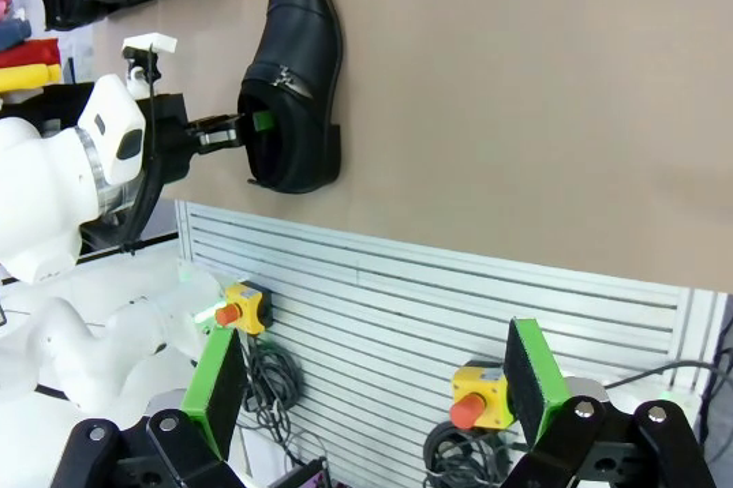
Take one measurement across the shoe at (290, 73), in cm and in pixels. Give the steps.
Physical span ≈ 9.9 cm
Endpoints: (245, 73), (337, 75)
Span in the image = sqrt((337 - 245)^2 + (75 - 73)^2) = 92 px
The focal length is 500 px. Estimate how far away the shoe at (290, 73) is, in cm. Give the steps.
Depth = focal length * physical span / span in the image = 500 * 9.9 / 92 = 53.8 cm
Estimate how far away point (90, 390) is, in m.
0.704
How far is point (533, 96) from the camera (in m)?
0.424
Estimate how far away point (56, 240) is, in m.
0.376
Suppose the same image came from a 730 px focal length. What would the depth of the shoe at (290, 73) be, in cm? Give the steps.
Depth = focal length * physical span / span in the image = 730 * 9.9 / 92 = 78.6 cm
